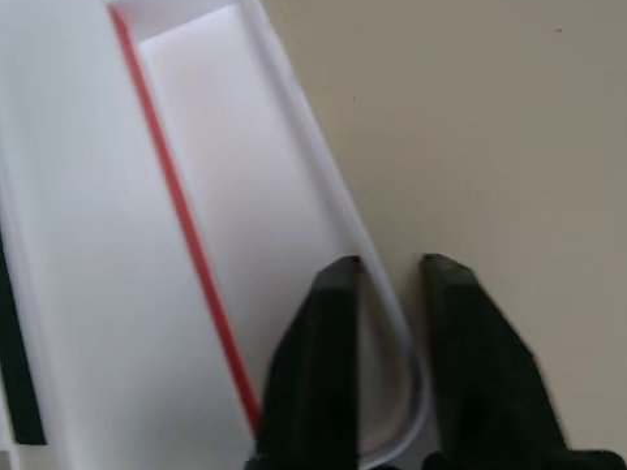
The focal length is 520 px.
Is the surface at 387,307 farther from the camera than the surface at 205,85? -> no
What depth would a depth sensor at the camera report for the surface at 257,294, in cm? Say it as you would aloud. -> twelve centimetres
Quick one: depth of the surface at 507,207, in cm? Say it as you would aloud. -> twelve centimetres
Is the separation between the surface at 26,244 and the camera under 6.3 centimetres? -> no
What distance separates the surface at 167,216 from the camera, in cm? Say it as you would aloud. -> thirteen centimetres
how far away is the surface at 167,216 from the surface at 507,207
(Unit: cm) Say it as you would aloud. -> eight centimetres
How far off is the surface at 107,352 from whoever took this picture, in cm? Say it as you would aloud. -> twelve centimetres
